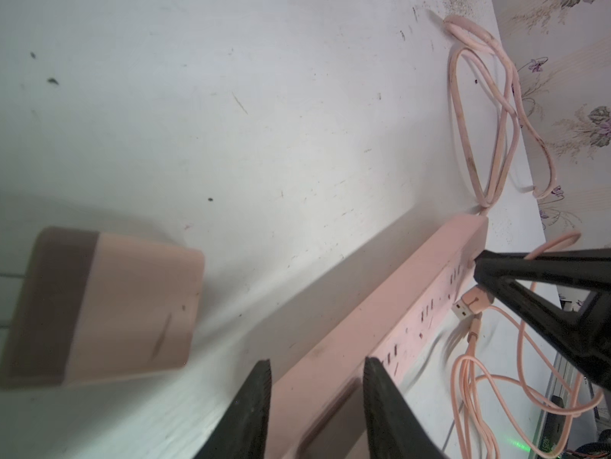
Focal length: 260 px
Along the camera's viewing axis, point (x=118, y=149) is 4.2 inches out.
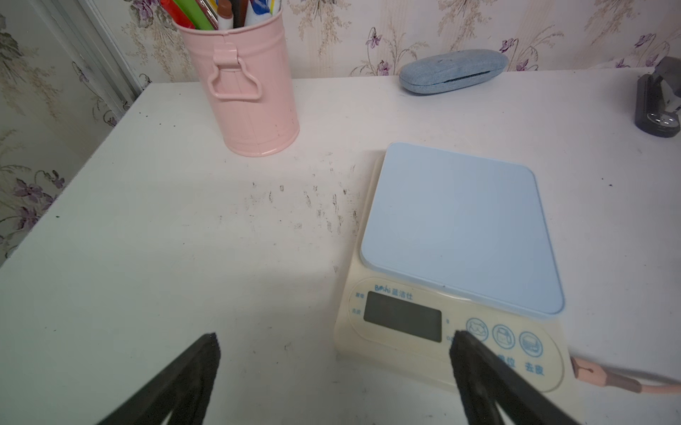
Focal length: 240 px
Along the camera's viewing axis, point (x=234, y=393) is 5.7 inches out.
